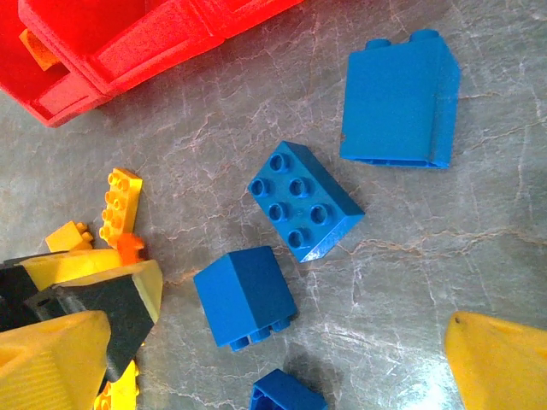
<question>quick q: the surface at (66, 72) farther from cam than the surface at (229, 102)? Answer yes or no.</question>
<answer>Yes.</answer>
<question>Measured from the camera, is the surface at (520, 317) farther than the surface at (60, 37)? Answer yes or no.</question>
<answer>No.</answer>
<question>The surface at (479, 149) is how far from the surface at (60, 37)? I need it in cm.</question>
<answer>Around 24.5 centimeters.</answer>
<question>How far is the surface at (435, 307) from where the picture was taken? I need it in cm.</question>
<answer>Around 13.2 centimeters.</answer>
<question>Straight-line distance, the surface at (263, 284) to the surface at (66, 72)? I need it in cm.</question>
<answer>Around 29.9 centimeters.</answer>
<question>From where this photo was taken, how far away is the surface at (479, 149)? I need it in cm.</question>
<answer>Around 12.2 centimeters.</answer>
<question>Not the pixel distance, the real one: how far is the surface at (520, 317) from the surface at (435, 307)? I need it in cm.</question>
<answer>Around 2.8 centimeters.</answer>
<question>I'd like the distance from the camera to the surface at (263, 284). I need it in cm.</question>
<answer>Around 16.5 centimeters.</answer>
